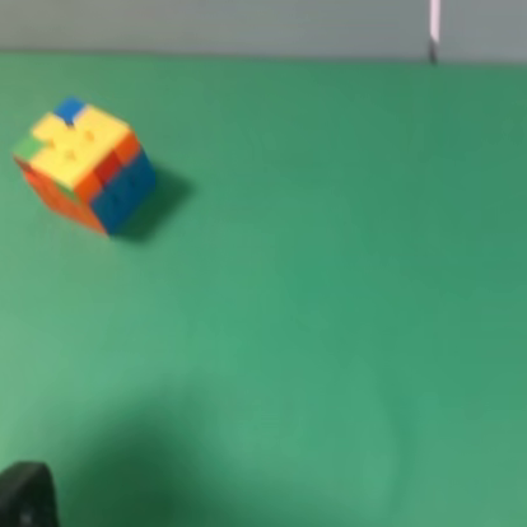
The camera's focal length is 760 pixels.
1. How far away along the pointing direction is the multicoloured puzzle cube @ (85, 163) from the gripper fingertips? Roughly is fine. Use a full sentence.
Projected onto the approach axis, the distance from the fingertips to the multicoloured puzzle cube @ (85, 163) comes to 36 cm.
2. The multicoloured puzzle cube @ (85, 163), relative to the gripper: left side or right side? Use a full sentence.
To bring the tool in line with the multicoloured puzzle cube @ (85, 163), nudge it left.
